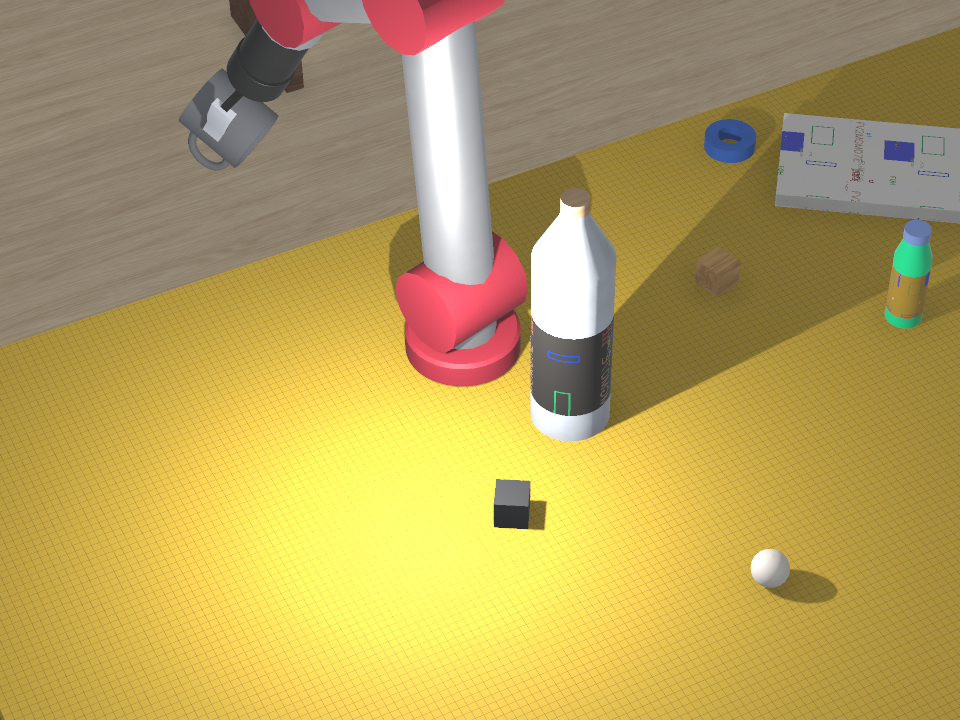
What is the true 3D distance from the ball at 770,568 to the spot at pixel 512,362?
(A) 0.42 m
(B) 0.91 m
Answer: (A) 0.42 m
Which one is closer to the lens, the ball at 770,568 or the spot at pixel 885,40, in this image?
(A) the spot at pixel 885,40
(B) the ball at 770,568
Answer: (B) the ball at 770,568
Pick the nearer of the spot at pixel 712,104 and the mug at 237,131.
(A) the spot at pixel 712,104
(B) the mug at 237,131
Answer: (B) the mug at 237,131
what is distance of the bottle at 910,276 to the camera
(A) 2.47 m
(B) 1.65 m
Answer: (A) 2.47 m
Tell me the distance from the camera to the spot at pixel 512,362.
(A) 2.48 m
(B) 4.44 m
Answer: (A) 2.48 m
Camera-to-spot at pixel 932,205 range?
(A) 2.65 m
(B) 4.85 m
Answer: (A) 2.65 m
